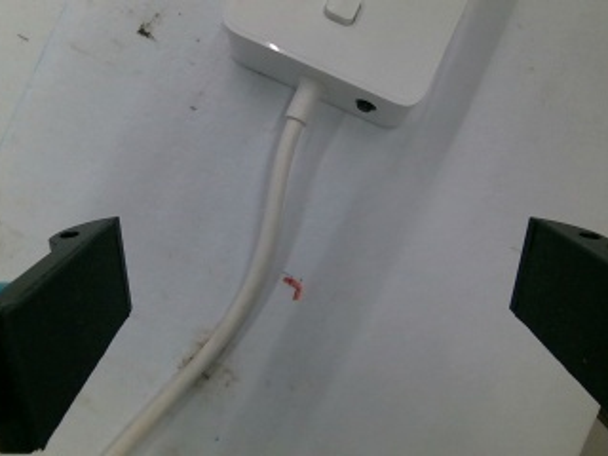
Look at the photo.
[request] is point (183, 44) nearer to camera compared to point (424, 35)
[reply] Nope
[request] How much distance separates the camera from point (515, 190)?
[reply] 190 mm
[request] Determine whether point (40, 217) is located at a distance greater than 300 mm from the camera.
[reply] Nope
